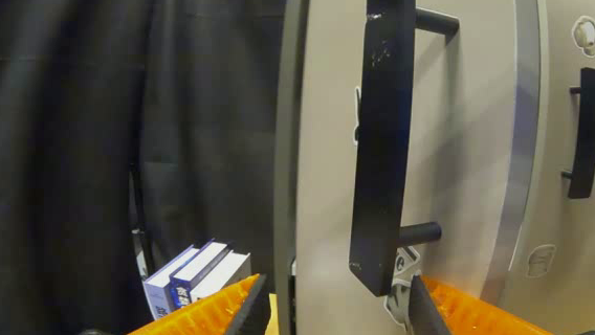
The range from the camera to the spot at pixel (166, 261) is 0.772m.
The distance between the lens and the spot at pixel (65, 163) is 0.492m.
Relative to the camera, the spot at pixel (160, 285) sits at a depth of 0.435m.
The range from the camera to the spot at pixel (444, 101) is 0.128m.
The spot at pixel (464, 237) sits 0.119m from the camera.
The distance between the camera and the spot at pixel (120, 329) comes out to 0.610m.
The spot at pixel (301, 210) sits 0.345m from the camera.
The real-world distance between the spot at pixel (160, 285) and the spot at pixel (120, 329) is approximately 0.362m.
